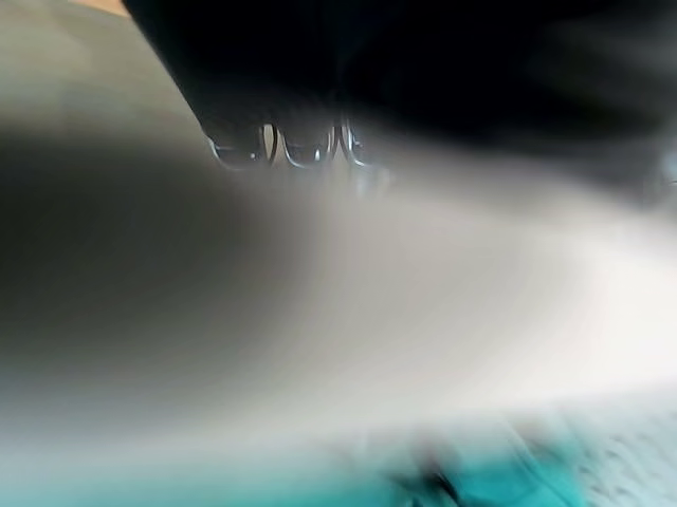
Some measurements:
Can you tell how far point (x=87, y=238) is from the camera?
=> Its depth is about 79 mm.
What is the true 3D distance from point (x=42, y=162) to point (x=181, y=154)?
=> The distance is about 30 mm.
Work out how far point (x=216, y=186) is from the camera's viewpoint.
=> 89 mm.
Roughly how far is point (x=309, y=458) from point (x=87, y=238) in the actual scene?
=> Close to 76 mm.
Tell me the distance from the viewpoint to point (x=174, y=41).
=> Its depth is about 57 mm.
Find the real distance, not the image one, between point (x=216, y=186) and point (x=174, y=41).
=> They're about 37 mm apart.
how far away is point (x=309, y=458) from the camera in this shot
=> The camera is 83 mm from point (x=309, y=458).
